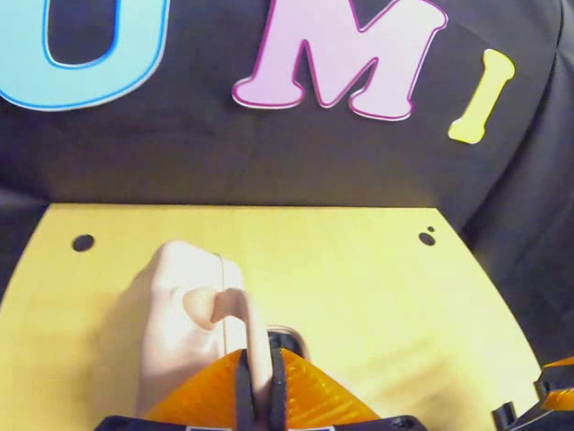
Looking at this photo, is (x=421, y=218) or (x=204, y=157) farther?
(x=421, y=218)

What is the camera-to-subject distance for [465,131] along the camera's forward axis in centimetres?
62.5

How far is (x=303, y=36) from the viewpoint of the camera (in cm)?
37.8

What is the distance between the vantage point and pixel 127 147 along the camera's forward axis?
18.61 inches

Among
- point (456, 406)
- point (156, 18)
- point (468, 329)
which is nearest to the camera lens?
point (156, 18)

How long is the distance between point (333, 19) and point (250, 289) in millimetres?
547

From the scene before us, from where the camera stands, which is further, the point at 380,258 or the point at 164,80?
the point at 380,258

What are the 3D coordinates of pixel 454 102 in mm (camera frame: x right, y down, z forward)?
(379, -286, 549)

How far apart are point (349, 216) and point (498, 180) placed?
577 mm

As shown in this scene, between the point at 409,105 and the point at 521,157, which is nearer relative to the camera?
the point at 409,105

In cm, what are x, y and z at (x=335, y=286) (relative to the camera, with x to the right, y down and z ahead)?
(10.0, 16.2, 58.8)

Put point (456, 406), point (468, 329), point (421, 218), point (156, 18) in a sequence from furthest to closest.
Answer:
point (421, 218), point (468, 329), point (456, 406), point (156, 18)

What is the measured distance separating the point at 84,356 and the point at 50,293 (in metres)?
0.17

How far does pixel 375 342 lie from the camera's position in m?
0.49

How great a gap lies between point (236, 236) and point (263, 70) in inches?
15.47

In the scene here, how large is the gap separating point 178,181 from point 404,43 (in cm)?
53.0

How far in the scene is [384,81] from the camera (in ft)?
1.54

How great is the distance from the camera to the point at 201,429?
2.51 inches

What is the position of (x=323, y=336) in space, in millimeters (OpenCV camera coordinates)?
(68, 242, 491)

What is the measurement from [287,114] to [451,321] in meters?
0.59

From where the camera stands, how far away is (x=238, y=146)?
0.54 m

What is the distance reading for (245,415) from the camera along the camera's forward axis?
76mm

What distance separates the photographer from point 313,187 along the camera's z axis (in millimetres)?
673
